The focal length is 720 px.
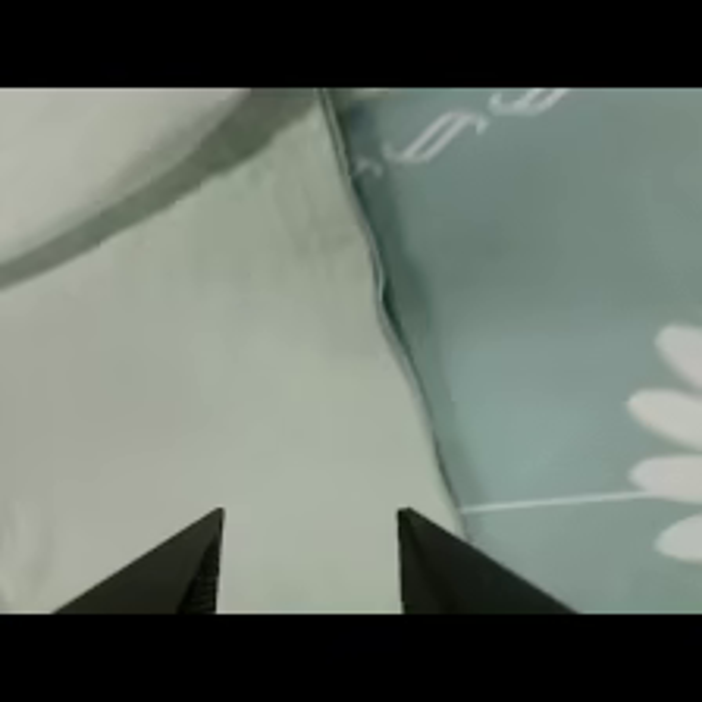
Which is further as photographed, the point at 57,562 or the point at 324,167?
the point at 57,562

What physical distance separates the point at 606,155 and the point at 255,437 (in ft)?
0.535

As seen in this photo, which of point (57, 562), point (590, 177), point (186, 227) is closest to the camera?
point (590, 177)

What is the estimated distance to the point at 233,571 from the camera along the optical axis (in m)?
0.324

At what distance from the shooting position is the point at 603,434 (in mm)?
206

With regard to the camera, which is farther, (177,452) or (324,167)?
(177,452)

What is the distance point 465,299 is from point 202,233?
0.107 m

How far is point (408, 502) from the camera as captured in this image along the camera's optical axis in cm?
25.4

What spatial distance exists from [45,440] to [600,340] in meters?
0.288

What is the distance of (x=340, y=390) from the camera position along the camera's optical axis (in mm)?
256

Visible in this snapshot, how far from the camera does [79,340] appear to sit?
33.5 centimetres

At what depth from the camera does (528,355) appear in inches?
8.33

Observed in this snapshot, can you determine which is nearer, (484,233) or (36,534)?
(484,233)

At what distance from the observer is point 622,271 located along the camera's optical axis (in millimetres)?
189

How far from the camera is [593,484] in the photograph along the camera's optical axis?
0.695 feet

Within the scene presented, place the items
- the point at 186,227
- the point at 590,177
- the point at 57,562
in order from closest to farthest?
the point at 590,177
the point at 186,227
the point at 57,562

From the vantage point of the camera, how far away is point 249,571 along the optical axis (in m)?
0.317

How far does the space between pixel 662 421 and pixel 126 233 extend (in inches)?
8.27

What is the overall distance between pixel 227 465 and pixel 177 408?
1.32 inches

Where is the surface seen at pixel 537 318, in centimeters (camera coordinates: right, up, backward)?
(6.7, 2.1, -20.6)

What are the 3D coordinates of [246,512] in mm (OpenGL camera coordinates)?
(-25, -52, -306)

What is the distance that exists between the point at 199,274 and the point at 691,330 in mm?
171

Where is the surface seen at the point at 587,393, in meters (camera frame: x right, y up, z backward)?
(0.081, -0.001, -0.205)
